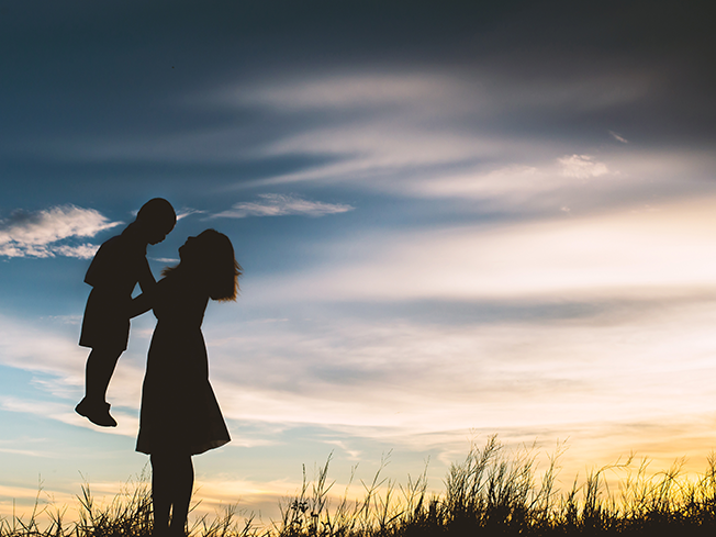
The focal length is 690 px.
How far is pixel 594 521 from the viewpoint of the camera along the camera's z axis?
21.8 feet

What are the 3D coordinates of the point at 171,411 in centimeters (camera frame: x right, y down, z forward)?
(-138, 106, 504)

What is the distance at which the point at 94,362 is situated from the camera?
5264 mm

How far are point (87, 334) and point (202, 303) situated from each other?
3.16 feet

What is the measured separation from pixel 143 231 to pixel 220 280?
771mm

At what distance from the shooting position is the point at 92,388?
520cm

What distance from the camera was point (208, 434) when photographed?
5113 millimetres

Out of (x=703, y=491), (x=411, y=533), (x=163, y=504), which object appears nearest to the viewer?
(x=163, y=504)

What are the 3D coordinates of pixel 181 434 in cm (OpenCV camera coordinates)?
(-130, 122, 503)

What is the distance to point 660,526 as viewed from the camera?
665cm

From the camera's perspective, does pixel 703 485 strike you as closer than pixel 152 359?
No

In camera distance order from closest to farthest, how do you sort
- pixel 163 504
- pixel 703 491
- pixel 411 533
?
pixel 163 504 < pixel 411 533 < pixel 703 491

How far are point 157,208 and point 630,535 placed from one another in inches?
199

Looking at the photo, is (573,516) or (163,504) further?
(573,516)

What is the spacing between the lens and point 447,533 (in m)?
6.03

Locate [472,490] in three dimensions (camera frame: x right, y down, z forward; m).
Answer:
(1.04, 2.05, 6.51)

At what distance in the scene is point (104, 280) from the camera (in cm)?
535

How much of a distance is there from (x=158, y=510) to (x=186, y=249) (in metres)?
1.93

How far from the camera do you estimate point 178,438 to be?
502cm

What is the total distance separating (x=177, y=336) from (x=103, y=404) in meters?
0.80

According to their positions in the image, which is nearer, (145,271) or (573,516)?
(145,271)

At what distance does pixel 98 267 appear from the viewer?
5377mm

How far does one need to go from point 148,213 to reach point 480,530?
3.91m
